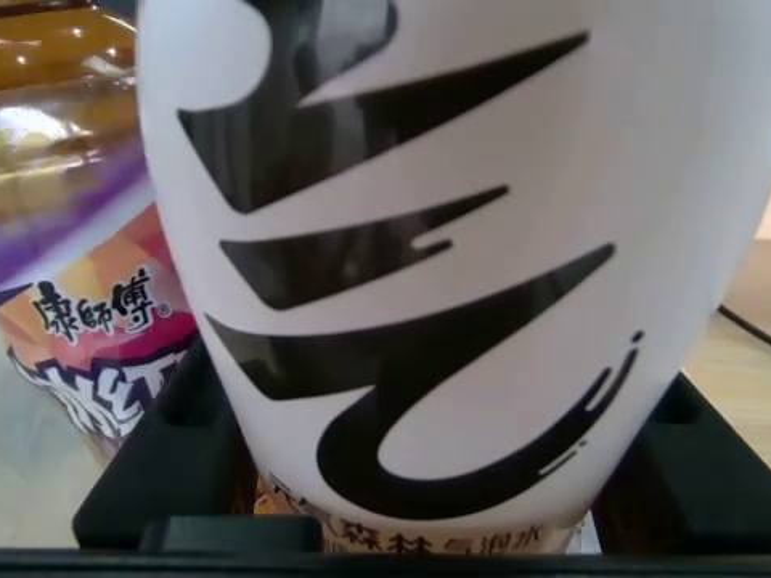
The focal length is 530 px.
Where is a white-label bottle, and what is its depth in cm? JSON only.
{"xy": [473, 241], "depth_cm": 5.0}
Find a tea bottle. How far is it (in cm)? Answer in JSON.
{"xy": [39, 241], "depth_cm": 9.0}
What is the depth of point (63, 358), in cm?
10.1
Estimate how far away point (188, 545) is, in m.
0.06
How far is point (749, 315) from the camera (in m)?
0.34
